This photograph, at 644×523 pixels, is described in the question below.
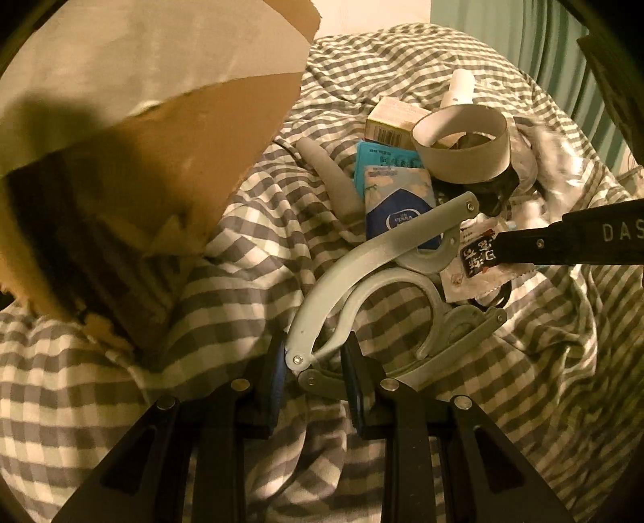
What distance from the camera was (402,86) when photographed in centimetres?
25.4

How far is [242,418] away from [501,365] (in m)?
0.144

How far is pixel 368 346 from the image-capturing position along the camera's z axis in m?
0.134

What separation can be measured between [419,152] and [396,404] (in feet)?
0.559

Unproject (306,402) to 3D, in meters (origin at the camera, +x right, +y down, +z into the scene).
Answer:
(-0.003, 0.066, 0.116)

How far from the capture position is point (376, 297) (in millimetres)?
144

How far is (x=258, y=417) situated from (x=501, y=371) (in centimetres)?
13.8

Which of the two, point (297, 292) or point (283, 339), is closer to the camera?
point (283, 339)

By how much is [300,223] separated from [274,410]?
0.449ft

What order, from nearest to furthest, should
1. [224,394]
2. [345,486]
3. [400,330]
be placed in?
[224,394] < [345,486] < [400,330]

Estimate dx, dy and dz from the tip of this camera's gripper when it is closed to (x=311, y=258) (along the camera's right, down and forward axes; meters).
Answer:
(0.000, -0.045, 0.035)

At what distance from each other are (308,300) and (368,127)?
0.194m

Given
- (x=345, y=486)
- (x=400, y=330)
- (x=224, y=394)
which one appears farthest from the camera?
(x=400, y=330)

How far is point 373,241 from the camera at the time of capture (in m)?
0.100

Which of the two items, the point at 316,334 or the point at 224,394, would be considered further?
the point at 316,334

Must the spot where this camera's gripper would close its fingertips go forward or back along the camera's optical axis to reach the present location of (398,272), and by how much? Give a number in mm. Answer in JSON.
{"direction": "back", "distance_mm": 24}

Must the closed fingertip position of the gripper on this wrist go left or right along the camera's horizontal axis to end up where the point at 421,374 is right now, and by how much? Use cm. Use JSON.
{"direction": "right", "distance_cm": 5.8}

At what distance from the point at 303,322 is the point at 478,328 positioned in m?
0.098

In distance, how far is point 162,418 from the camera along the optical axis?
0.055 meters

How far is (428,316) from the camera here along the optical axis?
5.15 inches

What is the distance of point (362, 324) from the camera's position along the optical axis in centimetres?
13.9

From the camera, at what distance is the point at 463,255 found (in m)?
0.122

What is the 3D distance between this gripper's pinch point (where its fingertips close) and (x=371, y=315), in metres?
0.038

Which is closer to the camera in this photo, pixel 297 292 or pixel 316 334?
pixel 316 334

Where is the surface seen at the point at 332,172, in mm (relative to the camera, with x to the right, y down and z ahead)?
(17, -86, 198)

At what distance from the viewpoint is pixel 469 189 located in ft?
0.455

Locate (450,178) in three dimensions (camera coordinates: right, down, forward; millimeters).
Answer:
(95, -66, 143)
